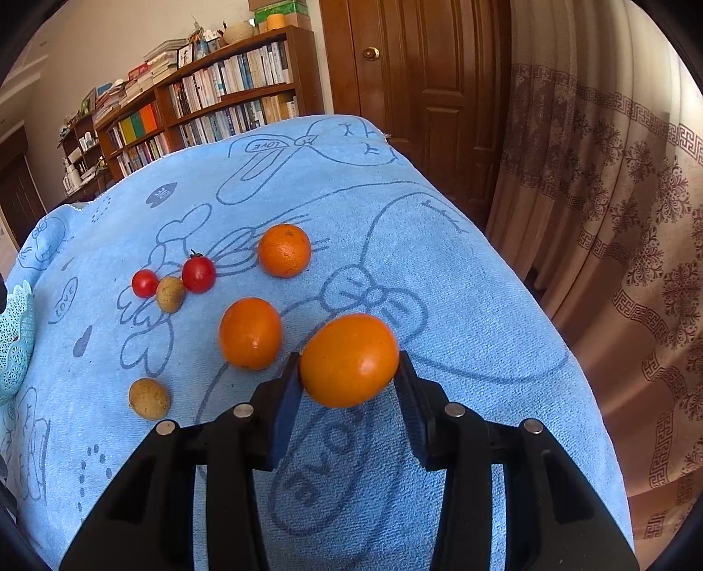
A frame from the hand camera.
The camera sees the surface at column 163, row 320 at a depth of 17.5 cm.
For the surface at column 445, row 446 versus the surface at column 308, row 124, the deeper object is the surface at column 308, row 124.
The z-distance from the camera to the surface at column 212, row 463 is 5.0 cm.
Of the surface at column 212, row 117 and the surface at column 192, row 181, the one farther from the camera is the surface at column 212, row 117.
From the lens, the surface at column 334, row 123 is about 41.6 cm away.
